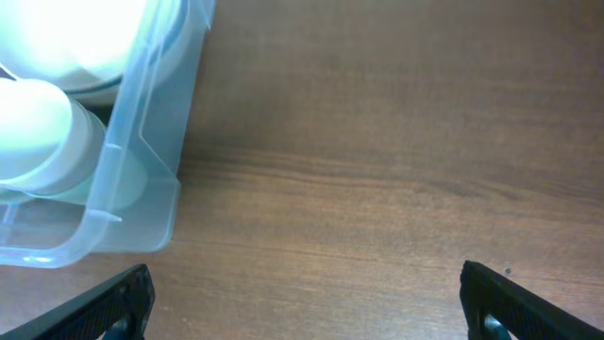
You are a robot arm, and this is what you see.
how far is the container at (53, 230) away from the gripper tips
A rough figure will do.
roughly 334 millimetres

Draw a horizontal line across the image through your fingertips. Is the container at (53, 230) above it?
yes

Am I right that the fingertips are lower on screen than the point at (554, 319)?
no

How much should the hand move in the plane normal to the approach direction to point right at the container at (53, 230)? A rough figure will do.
left: 254 millimetres, down: 116 millimetres

